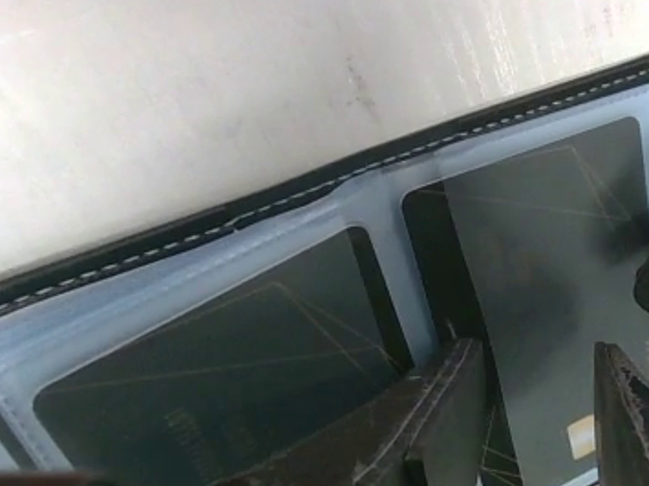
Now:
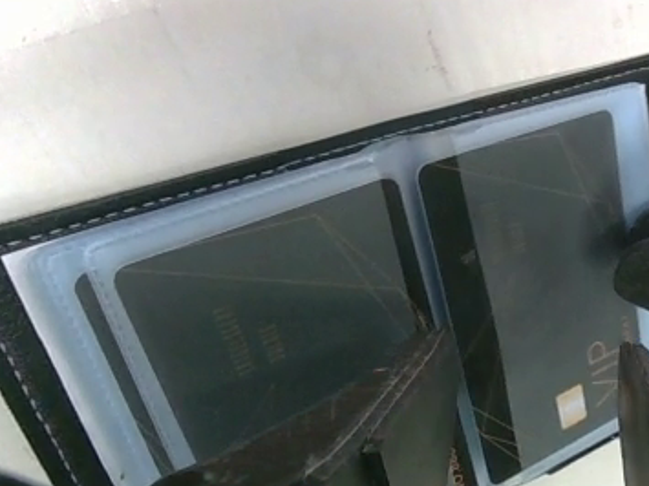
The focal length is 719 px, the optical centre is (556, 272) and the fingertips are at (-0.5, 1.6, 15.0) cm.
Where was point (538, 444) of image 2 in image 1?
[545, 475]
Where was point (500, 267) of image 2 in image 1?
[499, 297]
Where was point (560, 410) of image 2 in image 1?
[571, 440]
